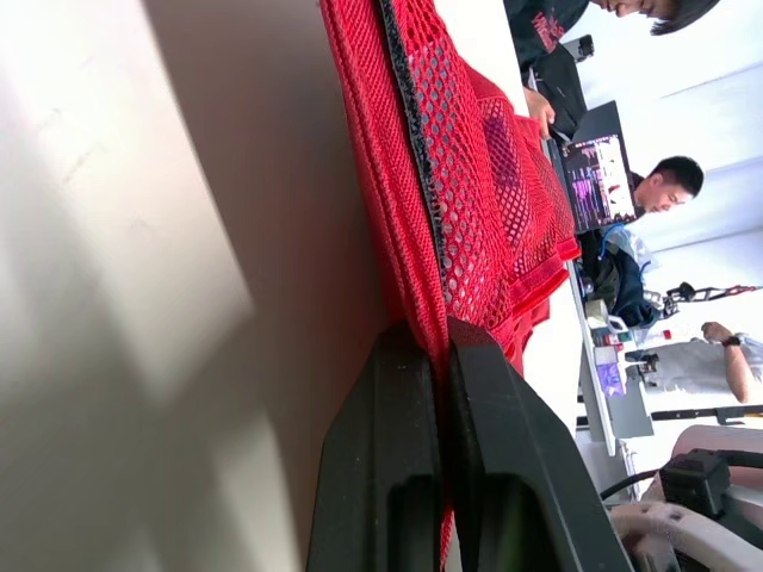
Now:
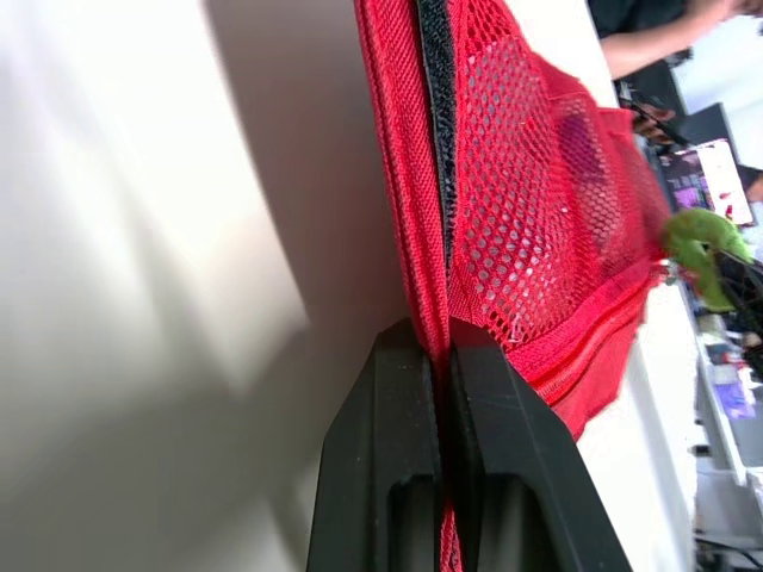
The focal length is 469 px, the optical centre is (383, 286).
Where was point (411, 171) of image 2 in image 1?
moved
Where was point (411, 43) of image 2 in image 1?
moved
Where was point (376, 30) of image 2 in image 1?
moved
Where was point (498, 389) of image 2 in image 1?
on the gripper
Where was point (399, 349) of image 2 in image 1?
on the gripper
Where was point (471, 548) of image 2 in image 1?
on the gripper
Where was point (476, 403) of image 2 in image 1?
on the gripper
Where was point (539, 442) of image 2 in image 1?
on the gripper
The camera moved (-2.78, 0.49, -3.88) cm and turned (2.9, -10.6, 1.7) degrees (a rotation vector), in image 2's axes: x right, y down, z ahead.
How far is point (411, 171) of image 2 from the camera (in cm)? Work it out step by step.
Match in image 1: it moved, so can't triangulate
Depth by eye ≈ 8.2 cm
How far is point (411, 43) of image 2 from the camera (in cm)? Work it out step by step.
Match in image 1: it moved, so can't triangulate
Depth by eye ≈ 8.4 cm
